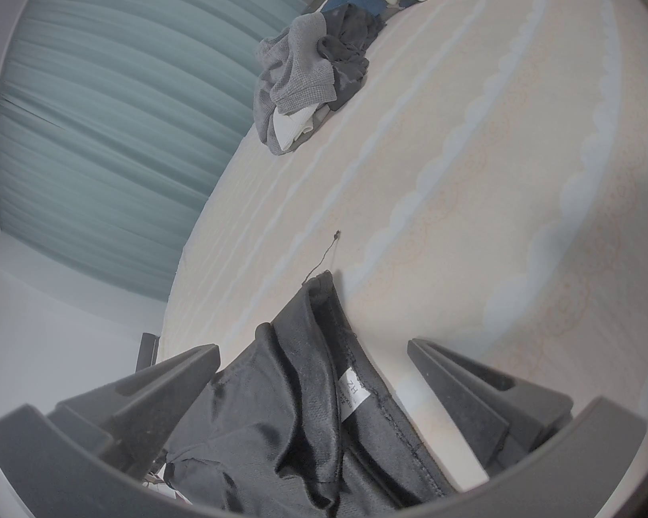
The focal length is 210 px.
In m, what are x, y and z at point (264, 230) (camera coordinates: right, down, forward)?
(-0.080, -0.038, 0.270)

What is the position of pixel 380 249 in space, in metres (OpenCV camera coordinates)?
(0.036, -0.006, 0.128)

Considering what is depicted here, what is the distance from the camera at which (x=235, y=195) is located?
1.684 ft

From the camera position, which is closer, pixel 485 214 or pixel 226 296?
pixel 485 214

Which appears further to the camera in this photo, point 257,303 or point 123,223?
point 123,223

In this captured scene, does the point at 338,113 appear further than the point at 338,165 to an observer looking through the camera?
Yes

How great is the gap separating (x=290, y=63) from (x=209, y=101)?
1348mm

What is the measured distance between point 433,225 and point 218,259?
1.373ft

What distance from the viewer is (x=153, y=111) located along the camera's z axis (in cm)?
91.7

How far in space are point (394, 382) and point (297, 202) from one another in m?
0.193

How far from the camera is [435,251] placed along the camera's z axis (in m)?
0.101

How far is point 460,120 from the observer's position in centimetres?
10.5

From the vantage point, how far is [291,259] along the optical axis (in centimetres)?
19.8

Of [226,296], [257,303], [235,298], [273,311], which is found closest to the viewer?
[273,311]

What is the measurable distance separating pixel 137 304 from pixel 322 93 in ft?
9.329

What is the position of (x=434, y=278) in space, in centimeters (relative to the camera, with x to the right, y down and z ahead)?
(5.5, 1.0, 9.8)

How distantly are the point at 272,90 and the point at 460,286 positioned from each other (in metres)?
0.301

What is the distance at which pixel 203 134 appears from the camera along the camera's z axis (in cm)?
116.5

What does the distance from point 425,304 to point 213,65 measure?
1.641 m

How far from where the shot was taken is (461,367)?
0.216 feet

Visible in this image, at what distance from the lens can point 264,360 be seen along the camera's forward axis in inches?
5.77

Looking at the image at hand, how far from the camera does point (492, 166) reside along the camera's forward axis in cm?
8.6

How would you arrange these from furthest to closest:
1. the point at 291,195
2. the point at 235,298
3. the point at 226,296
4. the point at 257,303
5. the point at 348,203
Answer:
the point at 226,296
the point at 235,298
the point at 291,195
the point at 257,303
the point at 348,203
